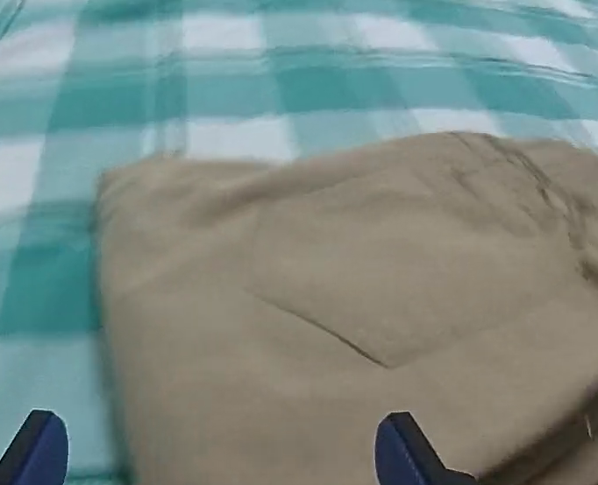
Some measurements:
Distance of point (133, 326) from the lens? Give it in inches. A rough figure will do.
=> I'd estimate 8 inches.
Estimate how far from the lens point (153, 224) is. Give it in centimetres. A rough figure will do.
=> I'd estimate 25 centimetres.
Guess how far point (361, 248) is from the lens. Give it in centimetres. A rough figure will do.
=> 24 centimetres.
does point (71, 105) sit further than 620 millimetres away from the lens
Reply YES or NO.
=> NO
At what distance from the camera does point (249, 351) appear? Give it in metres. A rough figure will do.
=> Estimated at 0.19 metres.
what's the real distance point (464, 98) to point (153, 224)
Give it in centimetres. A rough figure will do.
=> I get 30 centimetres.
